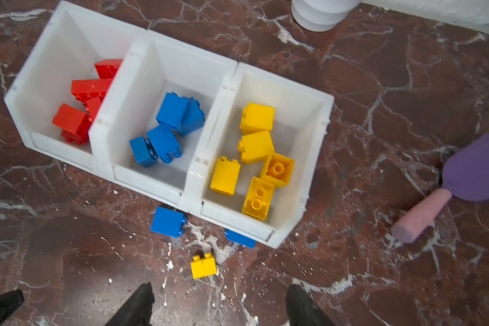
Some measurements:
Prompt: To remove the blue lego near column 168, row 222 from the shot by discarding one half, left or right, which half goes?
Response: left

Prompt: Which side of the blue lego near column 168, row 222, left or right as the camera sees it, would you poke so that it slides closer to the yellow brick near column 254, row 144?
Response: left

